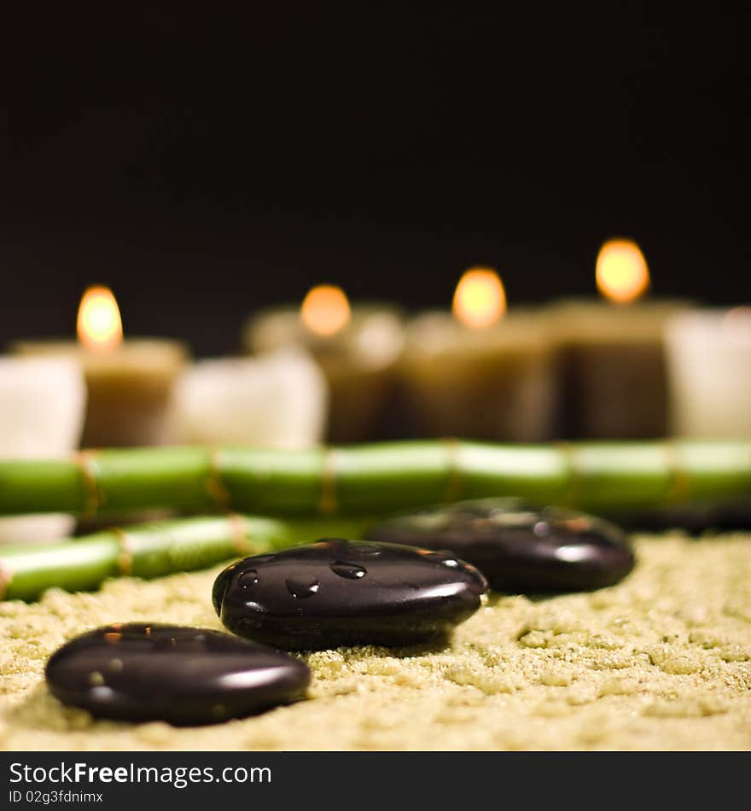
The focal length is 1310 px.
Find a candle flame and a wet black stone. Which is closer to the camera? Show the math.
Candle flame: at (621, 271), depth ≈ 41.2 cm
Wet black stone: at (346, 595), depth ≈ 27.4 cm
Comparison: 27.4 < 41.2
Answer: wet black stone
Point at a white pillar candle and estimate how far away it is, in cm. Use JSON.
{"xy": [253, 402], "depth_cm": 38.7}
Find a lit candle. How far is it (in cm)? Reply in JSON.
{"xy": [614, 352], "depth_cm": 39.7}
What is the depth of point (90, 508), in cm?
33.1
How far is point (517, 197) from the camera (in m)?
0.518
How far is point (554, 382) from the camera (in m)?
0.401
